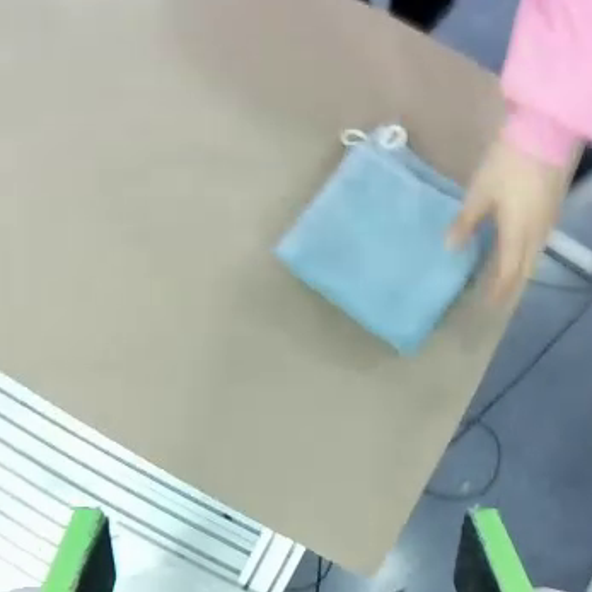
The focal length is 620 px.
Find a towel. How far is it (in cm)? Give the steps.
Pixel: (364, 246)
Edge pixels: (325, 185), (462, 286)
Size in pixels = √((462 − 325)² + (286 − 185)²) = 170 px
Real size ≈ 17.9 cm
Distance = focal length × real size ÷ size in pixels = 620 × 17.9 ÷ 170 = 65.3 cm
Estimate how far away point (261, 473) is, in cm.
64.8
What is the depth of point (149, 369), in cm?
64.8
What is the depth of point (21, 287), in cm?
64.6
